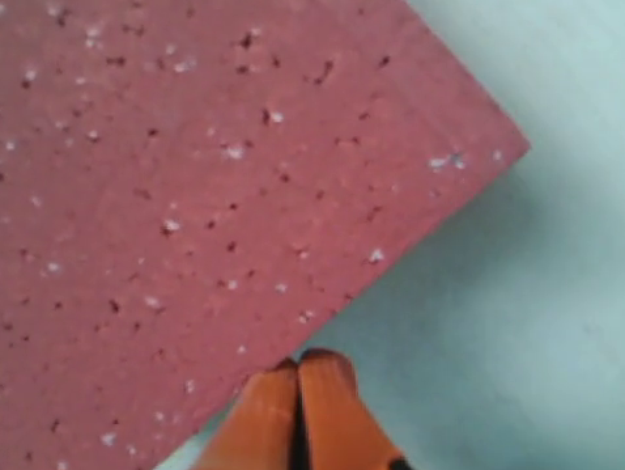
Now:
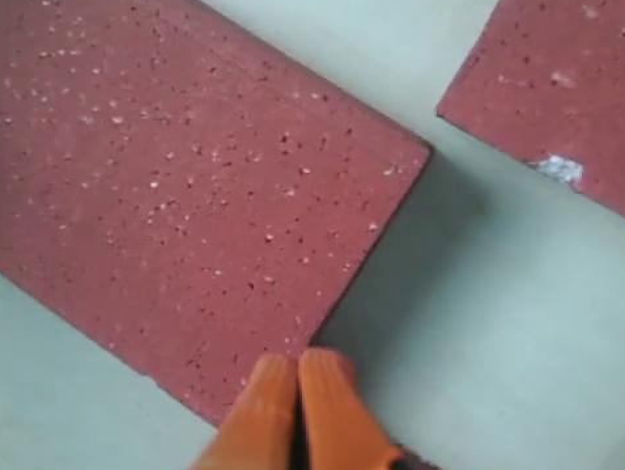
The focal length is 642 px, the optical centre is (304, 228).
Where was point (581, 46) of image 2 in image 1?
out of view
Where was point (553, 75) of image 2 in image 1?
out of view
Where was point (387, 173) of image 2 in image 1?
moved
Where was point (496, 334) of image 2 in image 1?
out of view
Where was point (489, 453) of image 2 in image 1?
out of view
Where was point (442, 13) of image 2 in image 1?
out of view
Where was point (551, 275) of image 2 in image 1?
out of view
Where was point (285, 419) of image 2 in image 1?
on the gripper
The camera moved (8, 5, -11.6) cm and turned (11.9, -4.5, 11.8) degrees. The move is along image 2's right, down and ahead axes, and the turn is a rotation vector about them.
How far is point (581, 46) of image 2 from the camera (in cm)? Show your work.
Match in image 1: out of view, so can't triangulate
Depth ≈ 17.9 cm
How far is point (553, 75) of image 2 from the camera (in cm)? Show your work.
Match in image 1: out of view, so can't triangulate
Depth ≈ 18.1 cm
